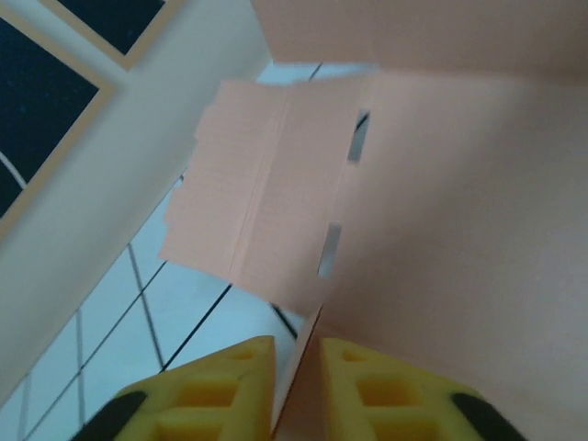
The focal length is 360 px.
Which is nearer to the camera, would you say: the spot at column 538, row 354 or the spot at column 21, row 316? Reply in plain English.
Depth-wise, of the spot at column 538, row 354 and the spot at column 21, row 316, the nearer is the spot at column 538, row 354.

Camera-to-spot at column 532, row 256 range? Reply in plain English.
The depth of the spot at column 532, row 256 is 10.8 cm.

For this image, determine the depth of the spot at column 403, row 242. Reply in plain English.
The range from the camera to the spot at column 403, row 242 is 12.5 cm.

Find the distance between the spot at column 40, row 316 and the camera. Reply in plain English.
The spot at column 40, row 316 appears at a camera distance of 44.9 cm.

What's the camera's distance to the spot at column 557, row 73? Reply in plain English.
The distance between the camera and the spot at column 557, row 73 comes out to 10.8 cm.

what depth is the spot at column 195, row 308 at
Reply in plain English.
From the viewpoint of this photo, the spot at column 195, row 308 is 28.0 cm away.

